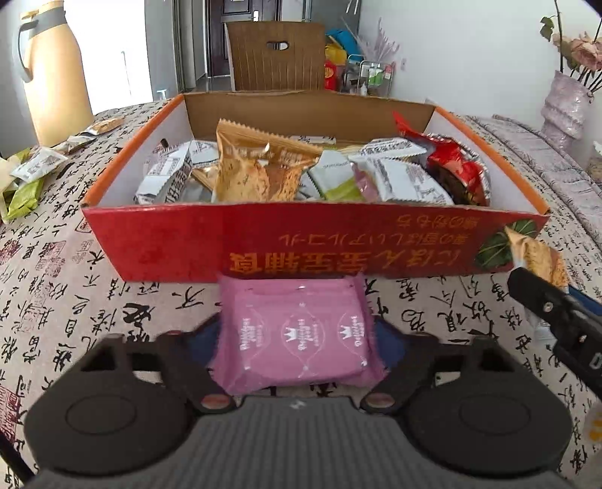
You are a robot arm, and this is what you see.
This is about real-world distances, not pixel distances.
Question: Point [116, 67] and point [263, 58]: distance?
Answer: 79.0in

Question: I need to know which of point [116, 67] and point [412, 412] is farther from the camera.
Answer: point [116, 67]

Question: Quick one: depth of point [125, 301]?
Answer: 6.4in

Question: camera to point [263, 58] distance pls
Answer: 34.1in

